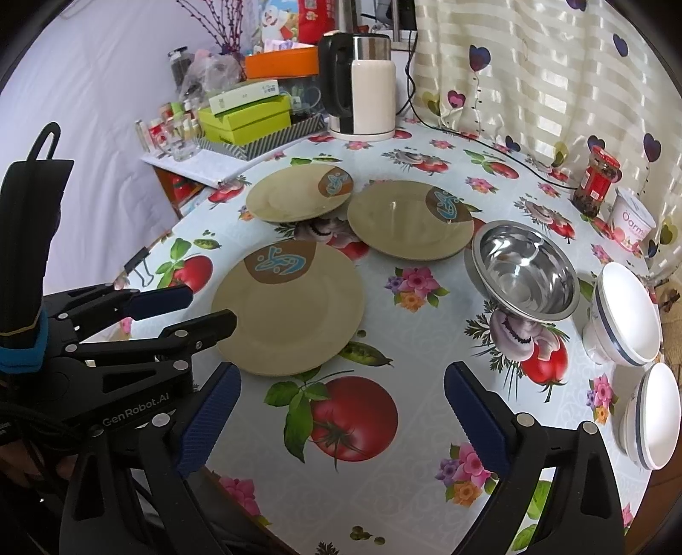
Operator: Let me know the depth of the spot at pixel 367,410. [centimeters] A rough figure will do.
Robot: 18 cm from the camera.
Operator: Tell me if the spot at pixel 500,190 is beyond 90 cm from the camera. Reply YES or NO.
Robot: NO
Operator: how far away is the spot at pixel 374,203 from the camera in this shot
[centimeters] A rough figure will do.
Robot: It's roughly 31 cm from the lens.
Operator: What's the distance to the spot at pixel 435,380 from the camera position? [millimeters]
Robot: 190 mm, roughly.
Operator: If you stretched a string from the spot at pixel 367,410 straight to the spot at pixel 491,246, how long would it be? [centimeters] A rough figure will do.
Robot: roughly 20 cm
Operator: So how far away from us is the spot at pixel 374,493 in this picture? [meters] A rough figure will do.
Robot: Roughly 0.14 m from the viewpoint.
